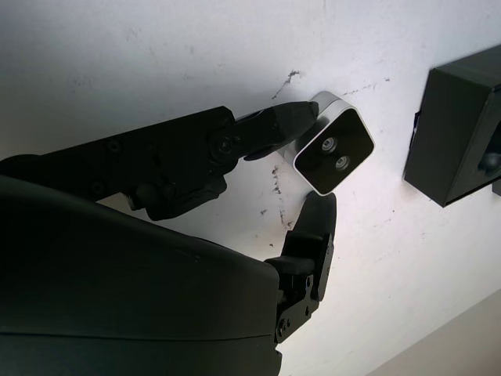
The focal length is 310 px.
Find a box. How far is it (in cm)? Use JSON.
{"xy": [458, 133], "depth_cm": 18.4}
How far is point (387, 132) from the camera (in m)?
0.20
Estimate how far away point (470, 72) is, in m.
0.17
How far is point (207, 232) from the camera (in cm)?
19.2
